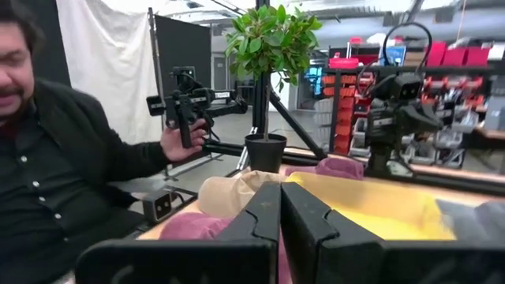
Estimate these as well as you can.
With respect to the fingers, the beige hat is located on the left.
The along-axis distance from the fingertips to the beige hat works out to 34 cm.
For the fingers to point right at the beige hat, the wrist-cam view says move down.
